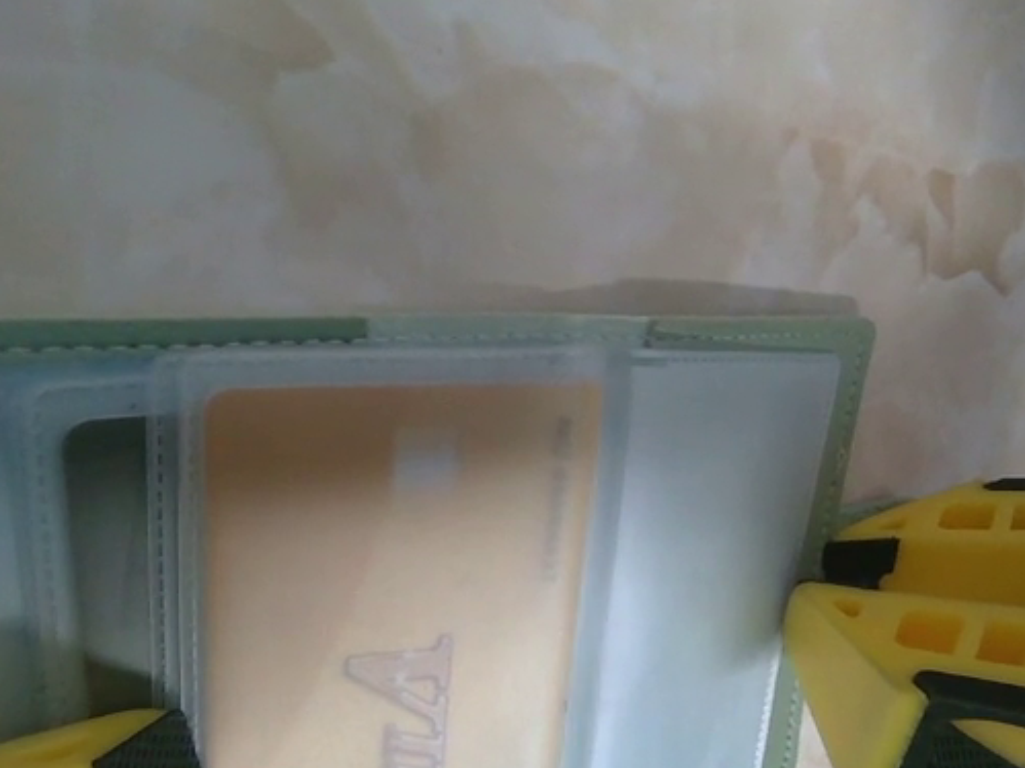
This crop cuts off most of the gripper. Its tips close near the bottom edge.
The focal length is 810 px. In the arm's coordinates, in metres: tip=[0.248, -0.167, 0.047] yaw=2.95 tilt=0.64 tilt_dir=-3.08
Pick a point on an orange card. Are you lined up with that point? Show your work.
Orange card: pixel (403, 641)
Spot straight below the gripper: (438, 646)
Gap right in the picture ≈ -0.005 m
Gap up in the picture ≈ 0.002 m
Picture right, in the arm's axes = (cos(yaw), sin(yaw)) = (cos(2.95), sin(2.95)) = (-0.982, 0.190)
Picture up, in the arm's axes = (-sin(yaw), cos(yaw)) = (-0.190, -0.982)
Move = gap right × picture right + gap up × picture up = -0.005 × (-0.982, 0.190) + 0.002 × (-0.190, -0.982) = (0.005, -0.003) m
Goal = tip + move = (0.248, -0.167) + (0.005, -0.003) = (0.253, -0.170) m
Distance to move = √(0.005² + (-0.003)²) = 0.006 m
Lined up (within 0.02 m)? 0.006 < 0.02, so yes
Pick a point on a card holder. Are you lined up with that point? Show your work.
Card holder: pixel (826, 434)
Spot straight below the gripper: (438, 646)
Gap right in the picture ≈ 0.086 m
Gap up in the picture ≈ 0.018 m
Picture right, in the arm's axes = (cos(yaw), sin(yaw)) = (cos(2.95), sin(2.95)) = (-0.982, 0.190)
Picture up, in the arm's axes = (-sin(yaw), cos(yaw)) = (-0.190, -0.982)
Move = gap right × picture right + gap up × picture up = 0.086 × (-0.982, 0.190) + 0.018 × (-0.190, -0.982) = (-0.088, -0.001) m
Goal = tip + move = (0.248, -0.167) + (-0.088, -0.001) = (0.160, -0.168) m
Distance to move = √((-0.088)² + (-0.001)²) = 0.088 m
Lined up (within 0.02 m)? 0.088 ≥ 0.02, so no
